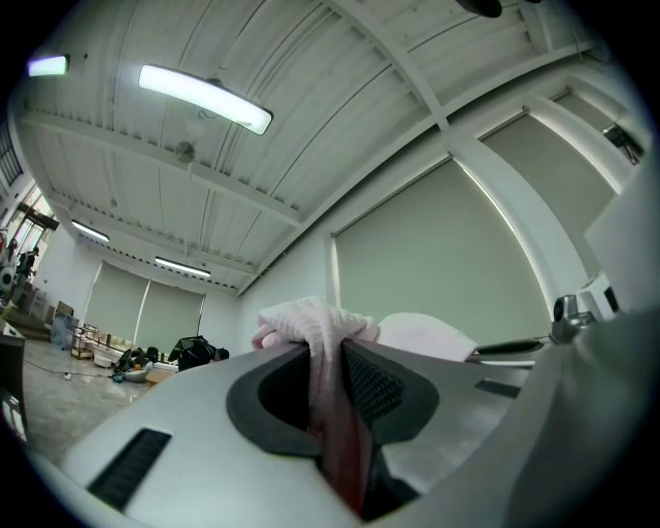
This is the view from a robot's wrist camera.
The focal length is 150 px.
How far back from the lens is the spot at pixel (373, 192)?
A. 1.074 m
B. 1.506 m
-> B
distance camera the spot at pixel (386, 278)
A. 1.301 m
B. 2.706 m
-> A
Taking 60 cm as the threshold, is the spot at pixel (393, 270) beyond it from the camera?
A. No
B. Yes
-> B
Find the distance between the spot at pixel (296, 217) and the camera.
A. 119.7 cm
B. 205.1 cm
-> B
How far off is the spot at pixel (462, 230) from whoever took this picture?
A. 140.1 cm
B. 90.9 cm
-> B
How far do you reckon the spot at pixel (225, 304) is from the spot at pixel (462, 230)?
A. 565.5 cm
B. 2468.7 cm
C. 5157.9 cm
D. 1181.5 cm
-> A
